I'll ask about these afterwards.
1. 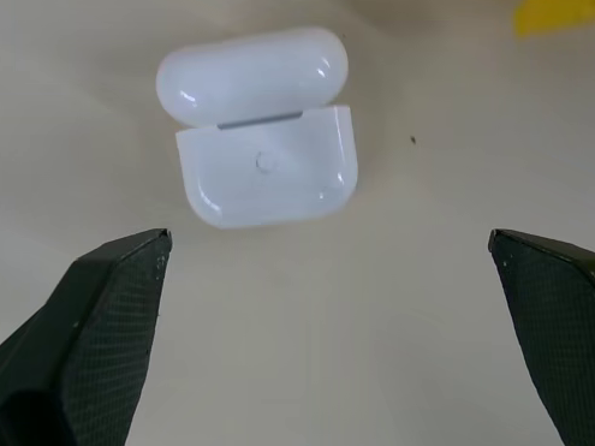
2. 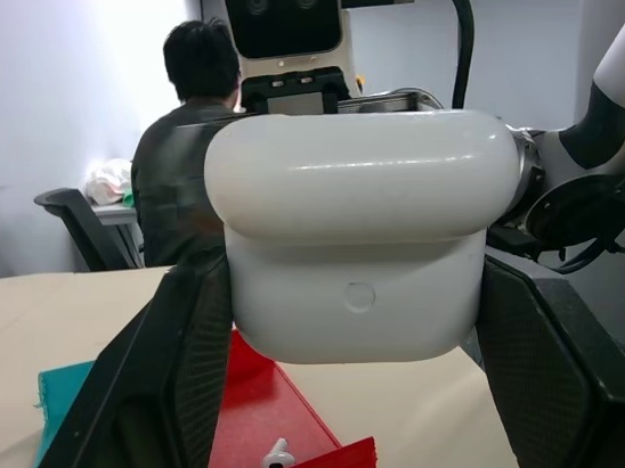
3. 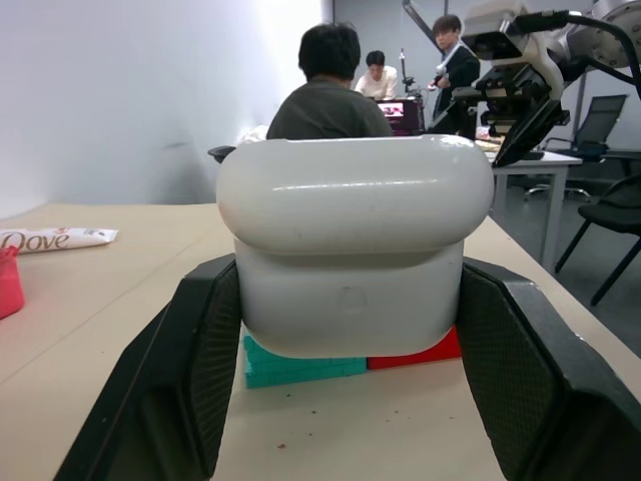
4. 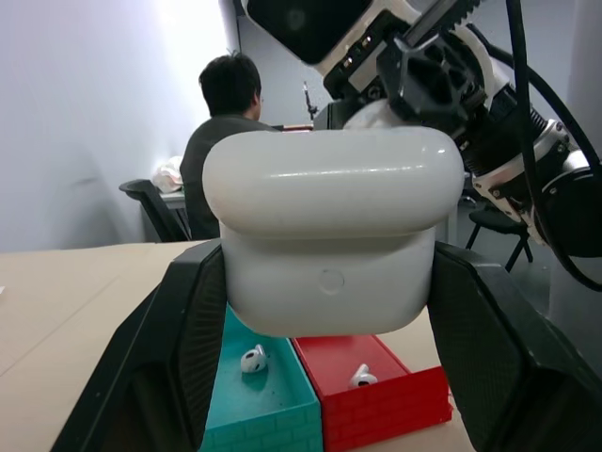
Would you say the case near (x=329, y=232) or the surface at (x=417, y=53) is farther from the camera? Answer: The surface at (x=417, y=53).
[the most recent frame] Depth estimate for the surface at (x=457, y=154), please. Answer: 8.2 centimeters.
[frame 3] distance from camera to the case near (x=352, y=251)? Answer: 7.7 centimeters.
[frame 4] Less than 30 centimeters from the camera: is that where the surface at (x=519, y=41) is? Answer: Yes.
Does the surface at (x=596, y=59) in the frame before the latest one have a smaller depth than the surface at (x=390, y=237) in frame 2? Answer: No.
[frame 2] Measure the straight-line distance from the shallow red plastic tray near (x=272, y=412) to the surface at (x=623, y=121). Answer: 29.8 centimeters.
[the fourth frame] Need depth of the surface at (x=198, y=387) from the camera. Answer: 7.0 centimeters.
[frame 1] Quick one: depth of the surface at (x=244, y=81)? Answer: 11.5 centimeters.
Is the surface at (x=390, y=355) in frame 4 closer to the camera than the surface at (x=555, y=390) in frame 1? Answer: No.
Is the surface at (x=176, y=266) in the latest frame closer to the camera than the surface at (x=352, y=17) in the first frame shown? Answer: Yes.
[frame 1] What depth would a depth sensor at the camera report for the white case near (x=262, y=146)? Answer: 12.2 centimeters.
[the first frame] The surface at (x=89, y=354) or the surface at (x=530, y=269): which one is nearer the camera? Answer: The surface at (x=89, y=354).
